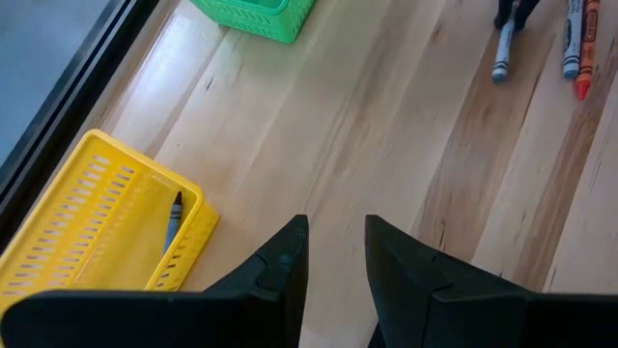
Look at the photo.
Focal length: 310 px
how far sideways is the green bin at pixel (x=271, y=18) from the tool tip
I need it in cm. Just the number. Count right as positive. -4.1
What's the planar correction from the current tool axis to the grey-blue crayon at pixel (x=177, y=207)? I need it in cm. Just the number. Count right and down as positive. (-11.9, 5.4)
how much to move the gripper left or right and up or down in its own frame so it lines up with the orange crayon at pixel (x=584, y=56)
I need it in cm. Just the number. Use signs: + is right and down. (18.7, -6.1)
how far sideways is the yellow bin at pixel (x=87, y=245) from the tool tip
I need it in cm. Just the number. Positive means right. -19.6
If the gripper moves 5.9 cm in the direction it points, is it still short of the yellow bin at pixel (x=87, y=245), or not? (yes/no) Yes
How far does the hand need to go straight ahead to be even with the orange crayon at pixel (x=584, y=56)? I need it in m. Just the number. 0.144
